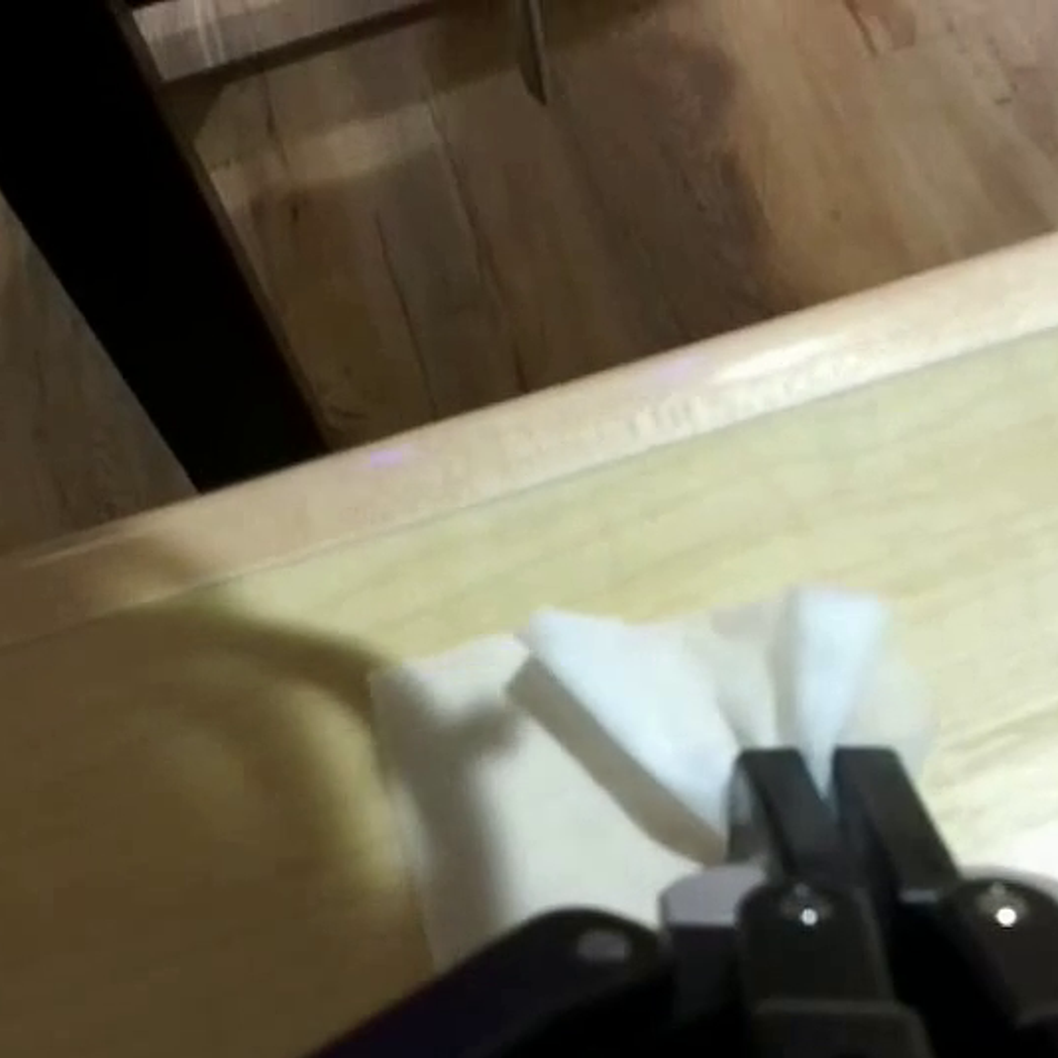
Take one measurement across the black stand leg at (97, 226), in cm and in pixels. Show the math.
Actual size ≈ 8.0 cm
Edges: (47, 260), (191, 165)
Size in pixels = √((191 − 47)² + (260 − 165)²) = 173 px
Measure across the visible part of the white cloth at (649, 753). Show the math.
Actual size ≈ 6.8 cm
Edges: (398, 816), (919, 686)
Size in pixels = √((919 − 398)² + (816 − 686)²) = 537 px
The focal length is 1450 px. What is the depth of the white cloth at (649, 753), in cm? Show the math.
Depth = focal length × actual size / size in pixels = 1450 × 6.8 / 537 = 18.4 cm
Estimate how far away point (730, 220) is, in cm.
123.5
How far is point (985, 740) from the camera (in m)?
0.180
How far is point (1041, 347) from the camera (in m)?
0.205
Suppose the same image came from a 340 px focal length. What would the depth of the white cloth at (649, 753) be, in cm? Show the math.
Depth = focal length × actual size / size in pixels = 340 × 6.8 / 537 = 4.3 cm
